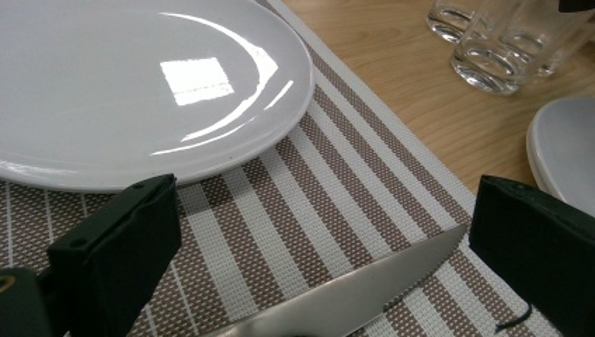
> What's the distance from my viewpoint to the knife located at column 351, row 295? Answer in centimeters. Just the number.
12.5
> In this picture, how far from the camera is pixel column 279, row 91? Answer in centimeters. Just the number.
18.9
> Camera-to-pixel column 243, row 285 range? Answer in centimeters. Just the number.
12.3
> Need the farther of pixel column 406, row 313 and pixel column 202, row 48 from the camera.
pixel column 202, row 48
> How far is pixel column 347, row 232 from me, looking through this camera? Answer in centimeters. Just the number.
14.7
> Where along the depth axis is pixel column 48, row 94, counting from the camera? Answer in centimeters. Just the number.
16.0
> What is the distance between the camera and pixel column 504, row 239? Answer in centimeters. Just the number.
8.0
